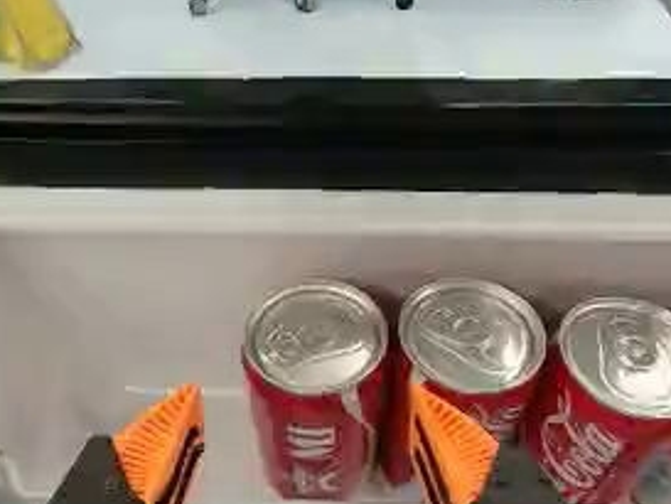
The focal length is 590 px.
Estimate the end can at (310, 411)'s real width, not how big it looks in the image. [cm] No need to be exact. Number only.
5

Need the farther of the door shelf at (74, 301) and the end can at (310, 411) from the camera.
door shelf

